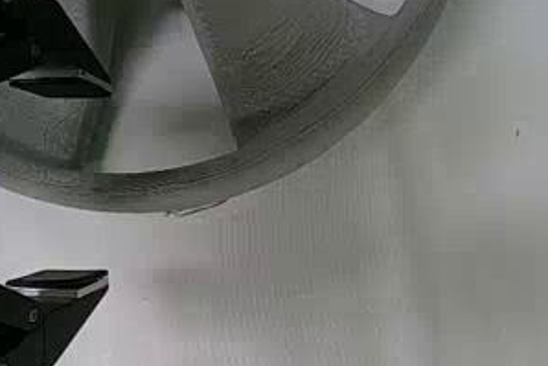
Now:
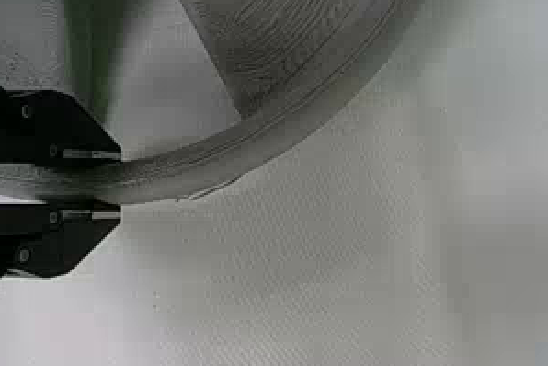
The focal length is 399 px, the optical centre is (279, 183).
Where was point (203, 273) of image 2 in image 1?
[196, 281]
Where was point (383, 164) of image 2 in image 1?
[361, 183]
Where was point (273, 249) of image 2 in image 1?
[260, 259]
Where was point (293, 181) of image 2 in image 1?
[279, 197]
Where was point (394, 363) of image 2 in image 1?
[369, 365]
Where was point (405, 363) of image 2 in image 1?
[379, 365]
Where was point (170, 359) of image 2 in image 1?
[164, 360]
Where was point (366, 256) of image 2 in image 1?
[345, 267]
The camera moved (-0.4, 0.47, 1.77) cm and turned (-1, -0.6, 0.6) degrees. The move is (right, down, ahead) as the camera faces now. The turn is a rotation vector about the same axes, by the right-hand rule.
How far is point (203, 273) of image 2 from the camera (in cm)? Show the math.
Same point in image 1: (196, 281)
Lens distortion: small
Corrected for the turn = (196, 281) rotated by (1, 0.6, -0.6) degrees = (202, 274)
Shift in x = 202 - 203 = -1 px, too small to triangulate
Estimated depth ≈ 18.4 cm
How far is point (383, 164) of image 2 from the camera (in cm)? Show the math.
Same point in image 1: (361, 183)
Lens distortion: small
Corrected for the turn = (361, 183) rotated by (1, 0.6, -0.6) degrees = (365, 175)
Shift in x = 365 - 383 = -18 px
Pixels from centre = 365 - 279 = 86 px
Depth = (focal length · move right - pixels from centre · move ahead) / shift = (399 · (-0.4) - 86 · 1.77) / (-18) = (-159.6 - 152.22) / (-18) = -311.82 / (-18) = 17.3 cm
